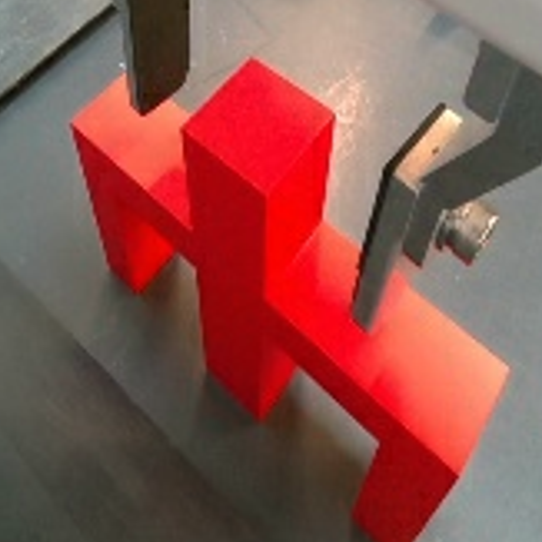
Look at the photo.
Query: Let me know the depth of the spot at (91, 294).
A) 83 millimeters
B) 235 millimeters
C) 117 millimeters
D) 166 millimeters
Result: B
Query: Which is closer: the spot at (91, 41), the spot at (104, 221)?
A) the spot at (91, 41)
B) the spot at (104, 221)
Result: B
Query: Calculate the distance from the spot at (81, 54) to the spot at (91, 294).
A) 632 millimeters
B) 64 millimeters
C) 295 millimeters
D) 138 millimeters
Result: D
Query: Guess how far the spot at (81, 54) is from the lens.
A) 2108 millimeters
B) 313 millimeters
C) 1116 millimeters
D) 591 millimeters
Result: B
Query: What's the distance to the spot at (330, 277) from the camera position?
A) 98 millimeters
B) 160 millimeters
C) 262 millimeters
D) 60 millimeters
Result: B
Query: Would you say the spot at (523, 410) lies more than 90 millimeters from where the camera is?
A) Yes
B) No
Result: A
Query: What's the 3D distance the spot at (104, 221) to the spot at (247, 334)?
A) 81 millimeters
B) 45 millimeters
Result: A
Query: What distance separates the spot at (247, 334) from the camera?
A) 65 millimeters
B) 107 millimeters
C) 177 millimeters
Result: C
